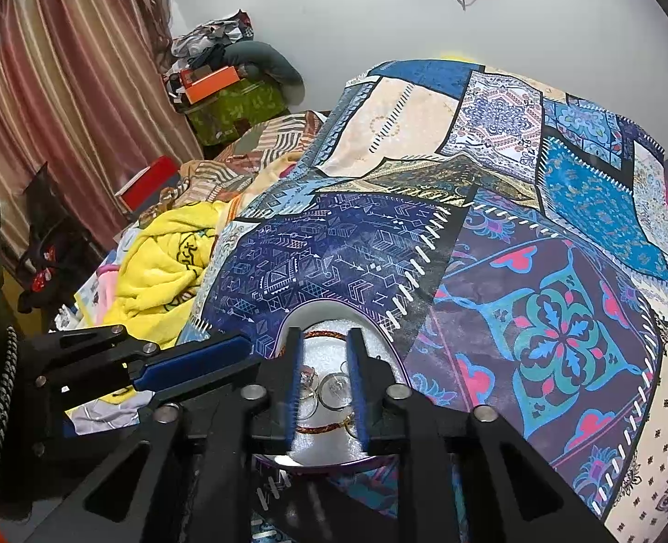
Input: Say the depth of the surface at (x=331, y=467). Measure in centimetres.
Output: About 11.0cm
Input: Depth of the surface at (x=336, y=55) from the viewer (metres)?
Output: About 1.167m
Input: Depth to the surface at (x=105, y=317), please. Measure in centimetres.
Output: About 39.8cm
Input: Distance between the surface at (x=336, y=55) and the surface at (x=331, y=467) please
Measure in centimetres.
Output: About 160.2cm
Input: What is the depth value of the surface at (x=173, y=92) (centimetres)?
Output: About 125.3cm
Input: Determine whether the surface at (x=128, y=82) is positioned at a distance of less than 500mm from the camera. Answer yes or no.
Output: No
